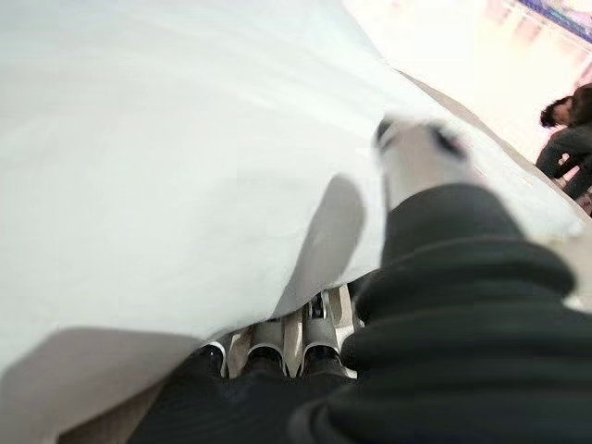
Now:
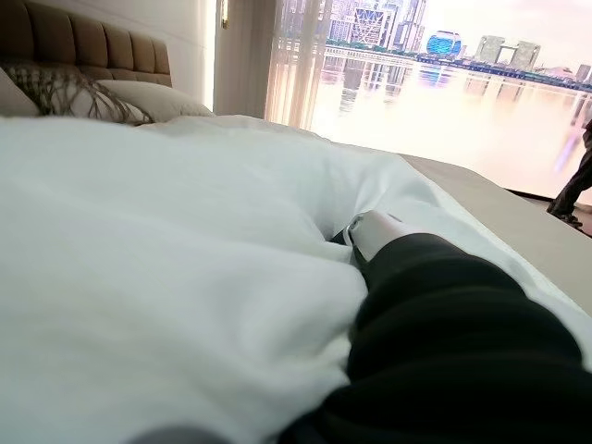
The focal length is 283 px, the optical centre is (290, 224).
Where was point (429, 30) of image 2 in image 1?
out of view
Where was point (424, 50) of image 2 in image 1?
out of view
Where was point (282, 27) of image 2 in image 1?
out of view
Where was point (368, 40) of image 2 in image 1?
out of view
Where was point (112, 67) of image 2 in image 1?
out of view
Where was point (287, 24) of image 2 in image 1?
out of view
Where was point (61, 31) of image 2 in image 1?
out of view
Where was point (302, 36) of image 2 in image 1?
out of view
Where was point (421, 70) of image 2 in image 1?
out of view
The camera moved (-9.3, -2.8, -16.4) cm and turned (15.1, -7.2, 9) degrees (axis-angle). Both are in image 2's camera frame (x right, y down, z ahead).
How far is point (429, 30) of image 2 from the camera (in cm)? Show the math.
Same point in image 1: out of view, so can't triangulate
Depth by eye ≈ 217.1 cm
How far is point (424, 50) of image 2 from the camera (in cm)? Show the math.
Same point in image 1: out of view, so can't triangulate
Depth by eye ≈ 223.7 cm
